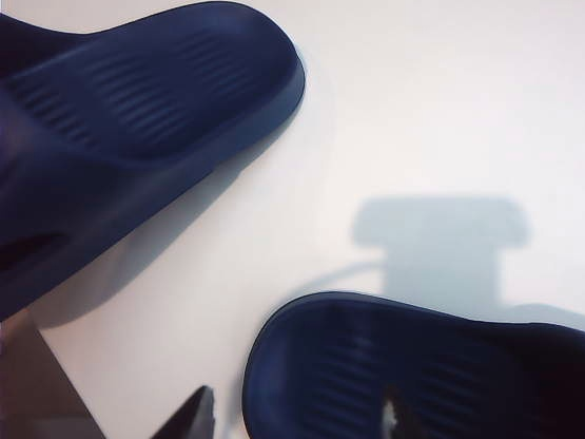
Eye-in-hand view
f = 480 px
What's the move from fingertips to the slipper seen at (167, 108), per gripper axis, in centimeters? Round it. 8 centimetres to the left, 0 centimetres up and 16 centimetres forward.
